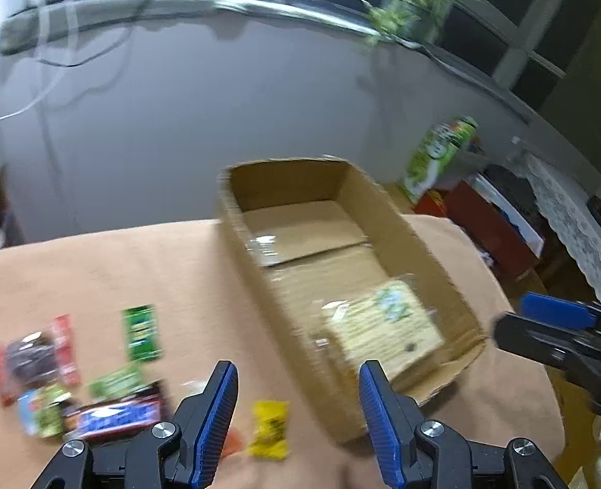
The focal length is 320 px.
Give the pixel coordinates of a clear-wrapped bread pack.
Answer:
(384, 330)

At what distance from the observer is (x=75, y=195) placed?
624mm

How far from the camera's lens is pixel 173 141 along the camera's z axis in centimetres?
64.0

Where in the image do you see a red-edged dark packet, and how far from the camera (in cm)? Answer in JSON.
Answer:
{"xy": [34, 356], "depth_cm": 16.2}

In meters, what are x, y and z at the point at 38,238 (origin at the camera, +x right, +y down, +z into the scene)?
(-0.711, -0.044, 0.652)

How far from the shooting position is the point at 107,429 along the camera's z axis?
14.1 centimetres

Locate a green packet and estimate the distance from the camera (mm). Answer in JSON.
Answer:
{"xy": [141, 333], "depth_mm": 224}

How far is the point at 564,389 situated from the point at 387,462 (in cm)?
113.6

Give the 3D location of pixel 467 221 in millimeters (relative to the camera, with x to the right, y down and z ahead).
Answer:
(462, -75, 798)

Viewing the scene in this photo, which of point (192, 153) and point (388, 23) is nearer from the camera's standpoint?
point (388, 23)

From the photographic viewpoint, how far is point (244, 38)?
52.0 cm

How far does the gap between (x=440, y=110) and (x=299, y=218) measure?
69.5cm

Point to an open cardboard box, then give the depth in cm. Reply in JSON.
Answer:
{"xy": [425, 253], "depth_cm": 30.5}

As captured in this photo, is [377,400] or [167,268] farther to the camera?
[167,268]

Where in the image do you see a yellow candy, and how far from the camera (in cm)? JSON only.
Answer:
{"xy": [271, 429], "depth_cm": 20.1}

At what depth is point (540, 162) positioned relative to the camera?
38.23 inches

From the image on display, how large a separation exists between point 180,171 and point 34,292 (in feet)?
1.780

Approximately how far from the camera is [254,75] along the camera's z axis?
590mm

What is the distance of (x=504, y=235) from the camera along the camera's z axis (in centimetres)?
72.8

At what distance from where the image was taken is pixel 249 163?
305 millimetres

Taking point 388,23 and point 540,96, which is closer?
point 388,23

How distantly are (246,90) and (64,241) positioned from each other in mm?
490
